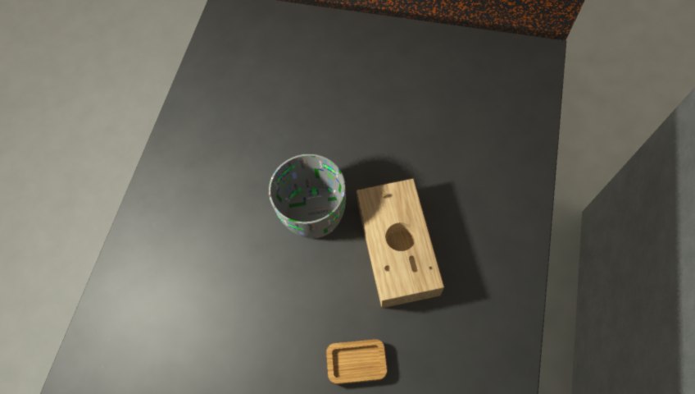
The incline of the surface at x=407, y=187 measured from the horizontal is 0 deg.
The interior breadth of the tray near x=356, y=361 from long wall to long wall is 0.040 meters.
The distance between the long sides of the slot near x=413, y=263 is 0.009 meters.
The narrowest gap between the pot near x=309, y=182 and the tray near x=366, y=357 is 0.166 meters.
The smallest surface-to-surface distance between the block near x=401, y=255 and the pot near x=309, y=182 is 0.019 meters.
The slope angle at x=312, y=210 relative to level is 0 deg.
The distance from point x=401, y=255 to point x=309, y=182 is 0.206 meters.
